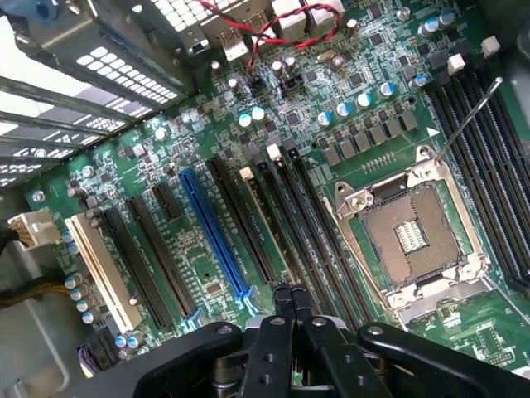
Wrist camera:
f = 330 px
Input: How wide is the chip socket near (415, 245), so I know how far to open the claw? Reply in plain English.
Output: It's about 4.9 centimetres across.
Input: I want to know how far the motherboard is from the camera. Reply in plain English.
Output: Somewhere near 21.2 centimetres.
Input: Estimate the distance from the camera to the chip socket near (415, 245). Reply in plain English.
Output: The chip socket near (415, 245) sits about 21.1 centimetres away.
